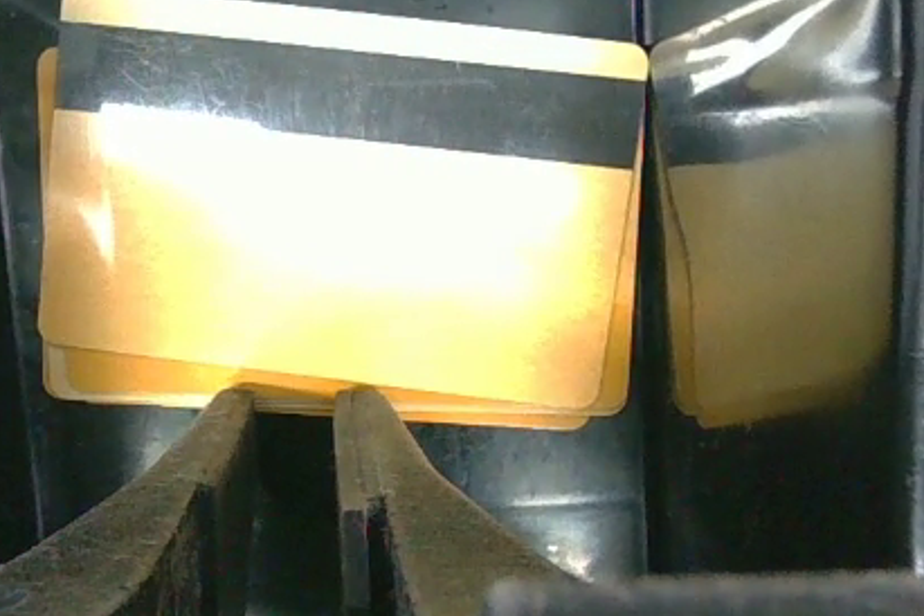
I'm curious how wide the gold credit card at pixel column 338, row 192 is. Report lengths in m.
Approximately 0.052 metres

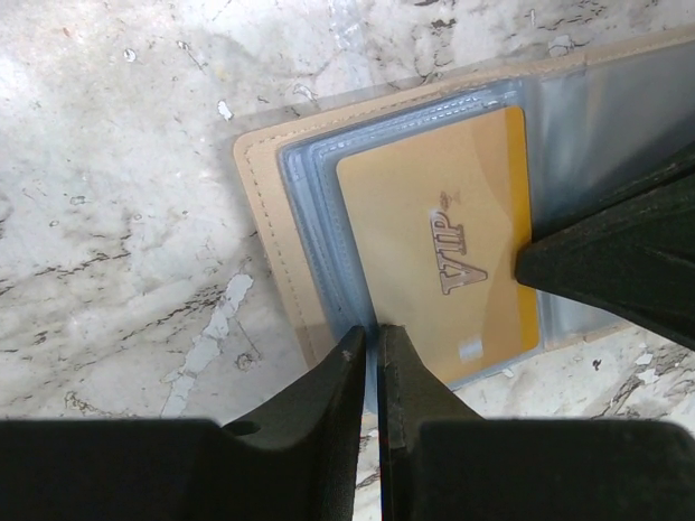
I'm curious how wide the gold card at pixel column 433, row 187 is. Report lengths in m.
Approximately 0.054 metres

